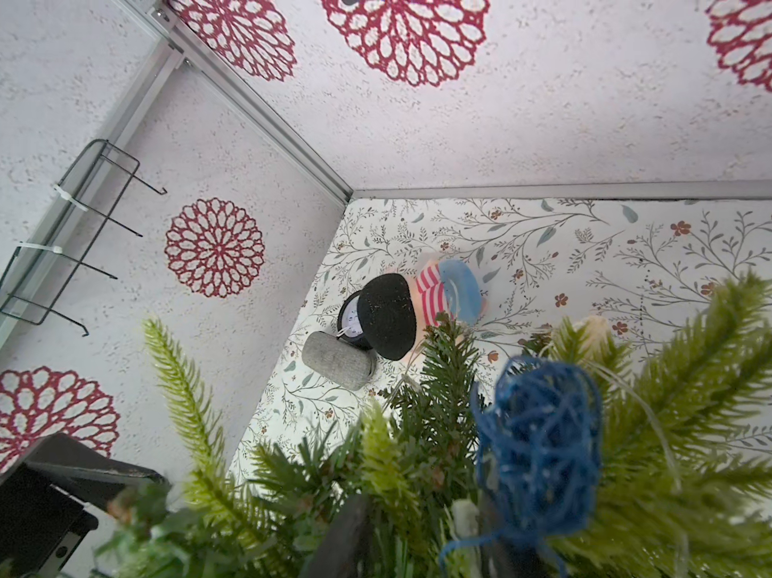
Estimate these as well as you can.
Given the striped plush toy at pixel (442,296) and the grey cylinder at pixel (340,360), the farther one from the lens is the grey cylinder.
